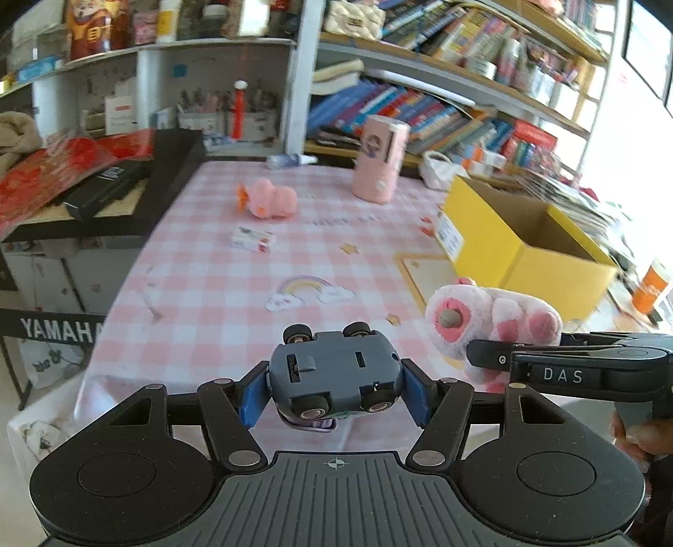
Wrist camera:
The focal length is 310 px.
- Where in the image do you see the grey toy car, and how far from the camera (in mm)? If it isn't there, say "null".
- (335, 375), 118 mm
